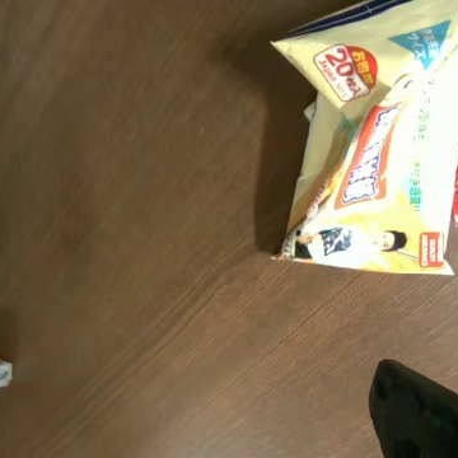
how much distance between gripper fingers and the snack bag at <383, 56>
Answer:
About 235 millimetres
